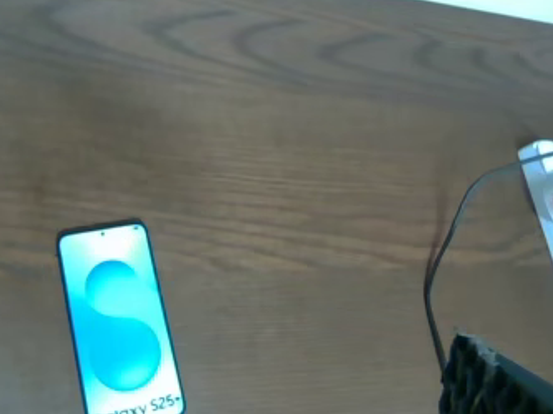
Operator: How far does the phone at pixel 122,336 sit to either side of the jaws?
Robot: 6 cm to the left
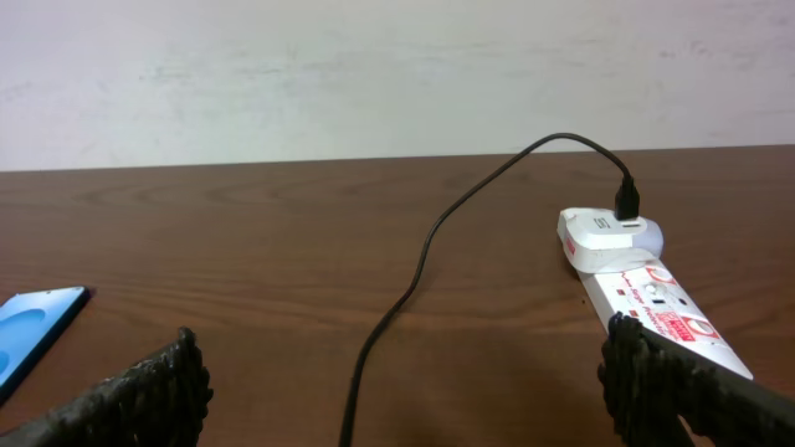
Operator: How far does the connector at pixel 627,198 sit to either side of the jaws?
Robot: 18 cm to the right
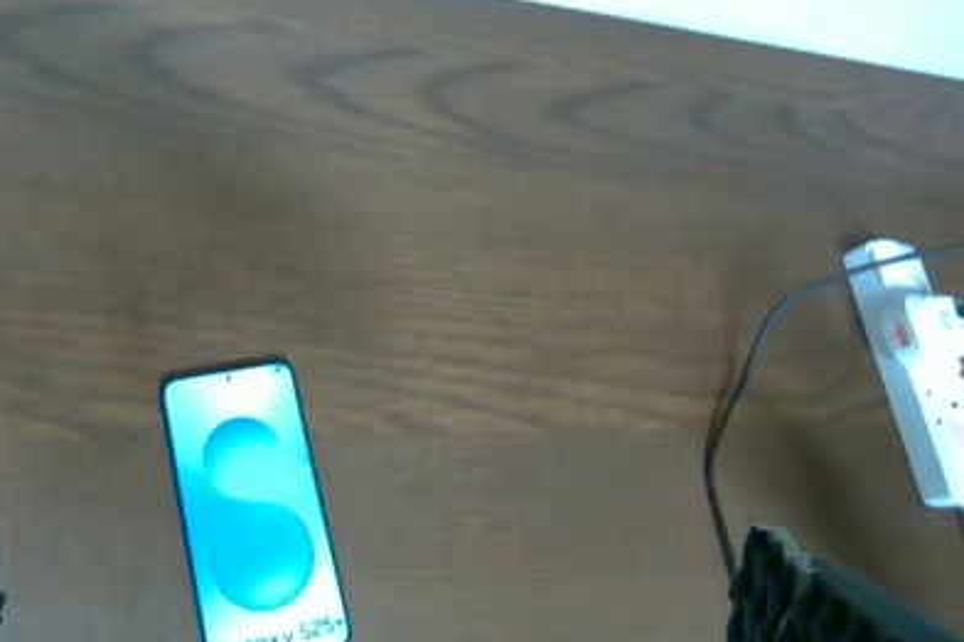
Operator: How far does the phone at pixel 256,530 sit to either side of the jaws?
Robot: 6 cm to the left
